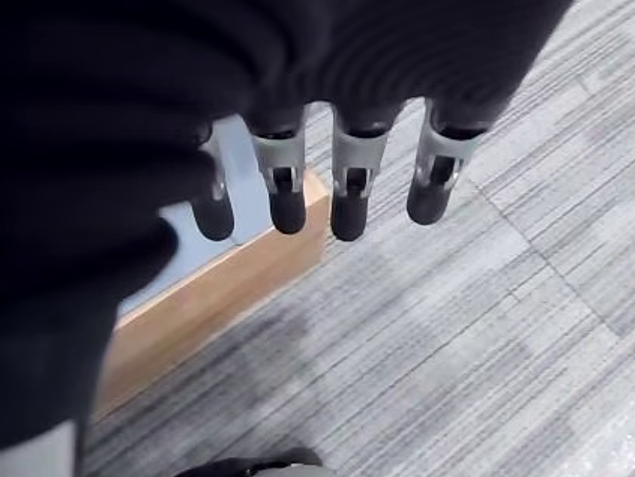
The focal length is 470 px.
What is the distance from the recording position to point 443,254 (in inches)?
24.13

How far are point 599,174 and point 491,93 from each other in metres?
0.658

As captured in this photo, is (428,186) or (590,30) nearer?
(428,186)

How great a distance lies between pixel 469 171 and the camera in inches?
25.65

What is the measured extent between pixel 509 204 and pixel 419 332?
0.684ft

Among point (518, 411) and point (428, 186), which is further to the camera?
point (518, 411)

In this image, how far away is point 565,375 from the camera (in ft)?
1.873

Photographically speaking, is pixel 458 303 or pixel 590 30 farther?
pixel 590 30

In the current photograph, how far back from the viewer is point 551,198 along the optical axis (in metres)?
0.641

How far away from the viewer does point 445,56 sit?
7.4 centimetres

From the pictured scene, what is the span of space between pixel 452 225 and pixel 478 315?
119 mm

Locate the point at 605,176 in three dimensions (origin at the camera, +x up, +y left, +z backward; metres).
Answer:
(0.081, -0.379, -0.654)

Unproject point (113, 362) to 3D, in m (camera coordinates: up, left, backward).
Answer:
(-0.125, 0.206, -0.462)

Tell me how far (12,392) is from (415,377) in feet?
1.826

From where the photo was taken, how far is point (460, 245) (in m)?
0.617

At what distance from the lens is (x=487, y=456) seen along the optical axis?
1.766 ft

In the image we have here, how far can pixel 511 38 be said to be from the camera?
0.073 meters

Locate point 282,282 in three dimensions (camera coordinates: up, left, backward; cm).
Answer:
(-5.6, 4.3, -58.5)

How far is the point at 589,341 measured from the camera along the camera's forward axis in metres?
0.580

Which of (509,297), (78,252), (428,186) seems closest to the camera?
(78,252)

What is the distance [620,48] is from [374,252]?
18.72 inches

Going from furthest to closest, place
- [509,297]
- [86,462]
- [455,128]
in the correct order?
[509,297] > [86,462] > [455,128]

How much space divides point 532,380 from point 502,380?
3.5 centimetres
